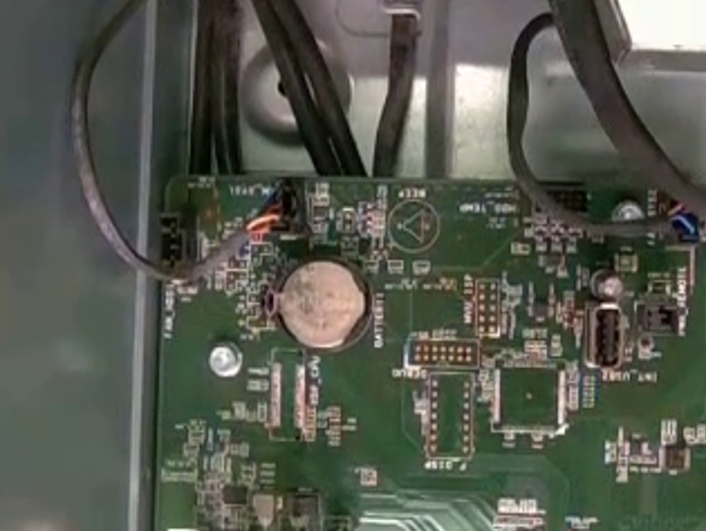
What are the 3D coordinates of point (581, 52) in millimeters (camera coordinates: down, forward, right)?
(-33, 136, 36)

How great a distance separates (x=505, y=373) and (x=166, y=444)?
3.24 inches

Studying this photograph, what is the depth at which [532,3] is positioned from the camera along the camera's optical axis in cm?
22.1

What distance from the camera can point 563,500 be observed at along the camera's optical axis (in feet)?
0.665

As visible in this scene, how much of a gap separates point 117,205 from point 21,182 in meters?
0.037

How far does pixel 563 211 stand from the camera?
19.9 cm

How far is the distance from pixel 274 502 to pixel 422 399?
0.042m

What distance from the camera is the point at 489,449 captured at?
0.676ft

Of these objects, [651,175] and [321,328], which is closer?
[651,175]

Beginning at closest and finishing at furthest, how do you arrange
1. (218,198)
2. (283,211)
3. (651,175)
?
(651,175) < (283,211) < (218,198)

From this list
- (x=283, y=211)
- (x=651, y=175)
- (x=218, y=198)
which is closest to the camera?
(x=651, y=175)

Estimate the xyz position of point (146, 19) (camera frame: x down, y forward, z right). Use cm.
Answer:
(-5.5, 20.8, -4.6)

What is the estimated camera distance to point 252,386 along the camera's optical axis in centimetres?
21.6

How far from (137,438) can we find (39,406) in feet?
0.142

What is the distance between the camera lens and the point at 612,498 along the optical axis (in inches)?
7.91

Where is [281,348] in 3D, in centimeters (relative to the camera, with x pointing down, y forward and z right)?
(2.0, 21.5, -1.6)

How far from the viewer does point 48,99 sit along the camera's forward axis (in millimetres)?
174

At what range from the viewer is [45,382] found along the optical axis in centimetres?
17.5

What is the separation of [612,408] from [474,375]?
0.033 meters

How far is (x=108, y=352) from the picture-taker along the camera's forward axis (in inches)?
7.93

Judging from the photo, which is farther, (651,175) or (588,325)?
(588,325)

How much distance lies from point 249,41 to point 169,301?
0.070 metres

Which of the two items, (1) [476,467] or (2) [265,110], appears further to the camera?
(2) [265,110]
